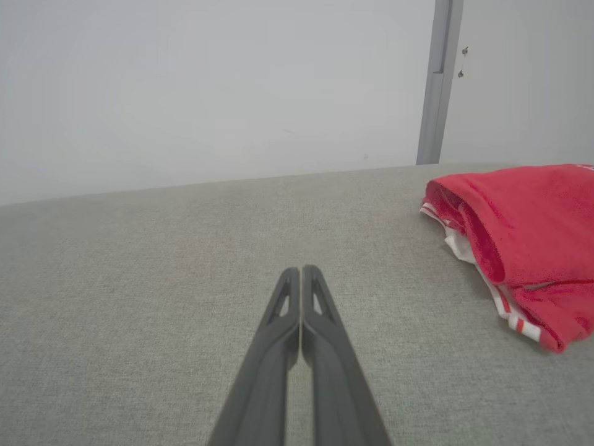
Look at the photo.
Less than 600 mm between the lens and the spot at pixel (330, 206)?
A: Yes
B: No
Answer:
A
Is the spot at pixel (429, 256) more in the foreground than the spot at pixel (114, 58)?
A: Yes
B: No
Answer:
A
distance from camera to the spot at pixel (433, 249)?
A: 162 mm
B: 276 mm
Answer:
B
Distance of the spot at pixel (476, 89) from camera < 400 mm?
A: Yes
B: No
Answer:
B
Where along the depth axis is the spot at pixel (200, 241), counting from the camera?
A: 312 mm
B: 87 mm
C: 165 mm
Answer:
A
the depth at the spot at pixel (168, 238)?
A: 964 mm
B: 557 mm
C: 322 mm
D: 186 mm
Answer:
C
